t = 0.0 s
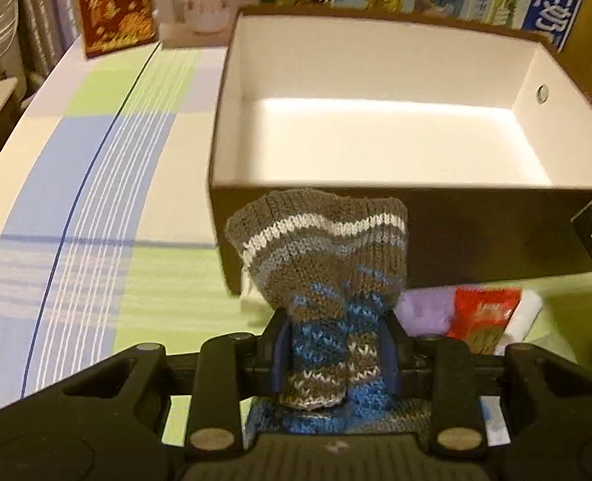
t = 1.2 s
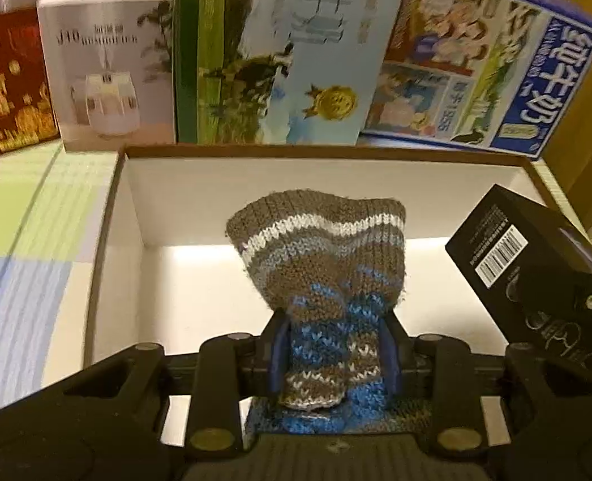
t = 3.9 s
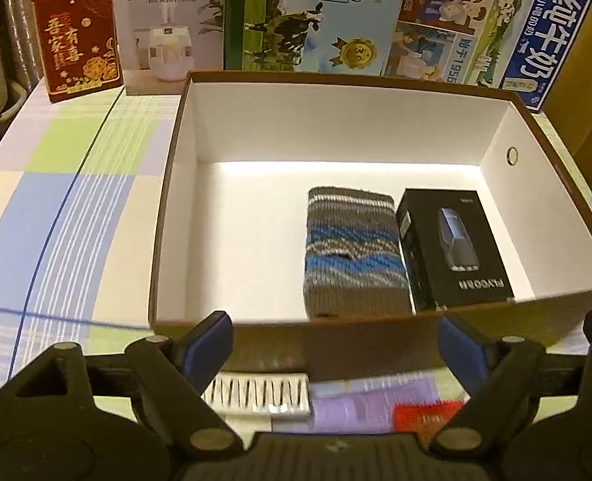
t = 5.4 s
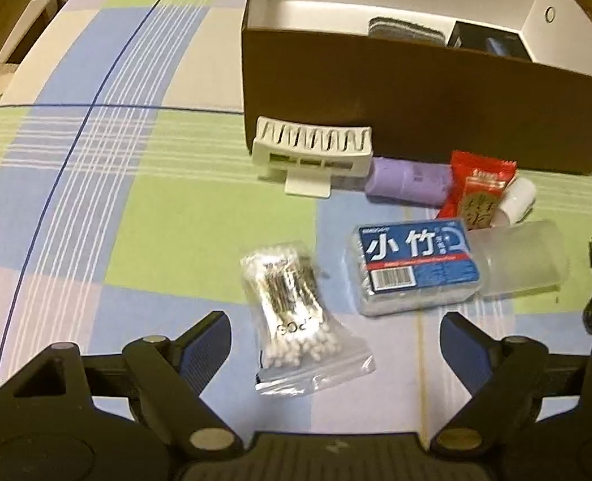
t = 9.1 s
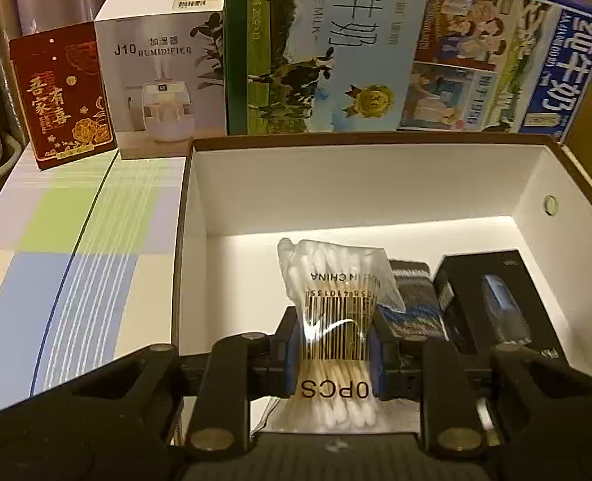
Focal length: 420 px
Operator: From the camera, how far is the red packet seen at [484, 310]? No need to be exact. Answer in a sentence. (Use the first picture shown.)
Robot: It's 0.25m away.
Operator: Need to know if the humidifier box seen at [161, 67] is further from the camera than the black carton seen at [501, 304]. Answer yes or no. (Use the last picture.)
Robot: Yes
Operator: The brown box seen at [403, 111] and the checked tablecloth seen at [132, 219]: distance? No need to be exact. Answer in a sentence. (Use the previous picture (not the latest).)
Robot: The distance is about 0.21m.
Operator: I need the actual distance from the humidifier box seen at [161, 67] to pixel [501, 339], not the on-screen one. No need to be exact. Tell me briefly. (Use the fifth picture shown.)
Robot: About 0.40m.
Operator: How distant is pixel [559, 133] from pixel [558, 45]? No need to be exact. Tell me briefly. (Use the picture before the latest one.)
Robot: Roughly 0.17m.
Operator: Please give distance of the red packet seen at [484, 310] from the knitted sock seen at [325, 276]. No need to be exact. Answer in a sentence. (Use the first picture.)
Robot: They're about 0.17m apart.
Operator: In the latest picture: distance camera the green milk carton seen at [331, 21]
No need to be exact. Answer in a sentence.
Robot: The depth is 0.37m.
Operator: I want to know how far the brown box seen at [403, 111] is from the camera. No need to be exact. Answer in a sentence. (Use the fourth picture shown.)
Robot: It's 0.28m away.
